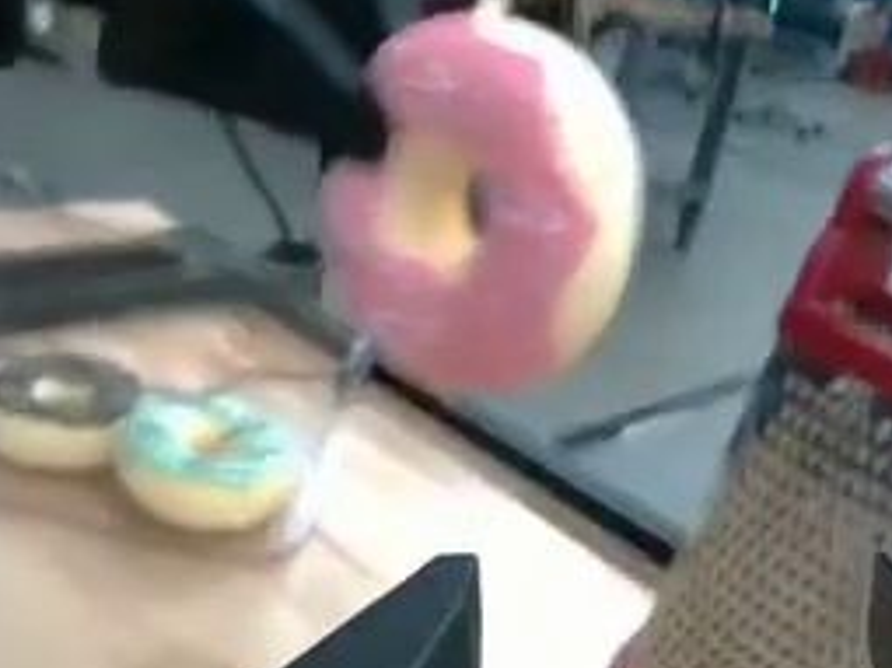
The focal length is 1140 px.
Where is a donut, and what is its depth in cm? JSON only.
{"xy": [491, 194], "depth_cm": 24.2}
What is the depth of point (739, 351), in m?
3.386
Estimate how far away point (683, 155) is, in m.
4.068
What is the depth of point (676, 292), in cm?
369.8
